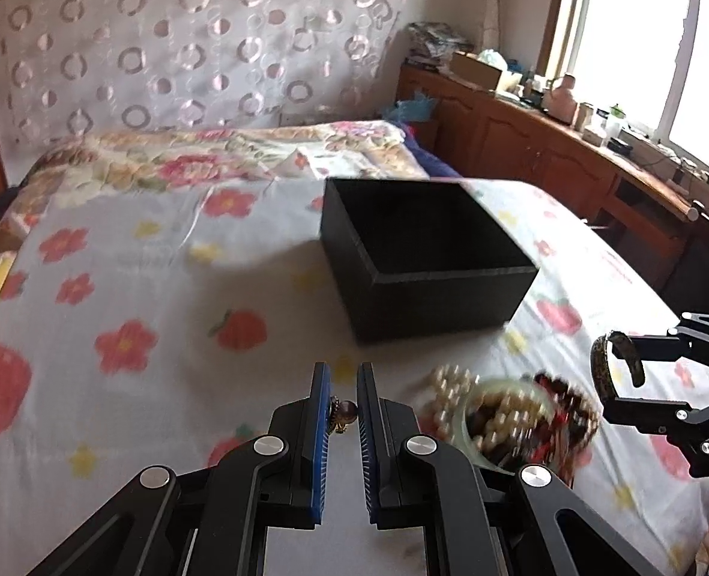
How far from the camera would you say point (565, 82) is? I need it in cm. about 131.6 cm
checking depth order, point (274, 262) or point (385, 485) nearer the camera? point (385, 485)
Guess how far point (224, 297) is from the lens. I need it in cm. about 25.0 cm
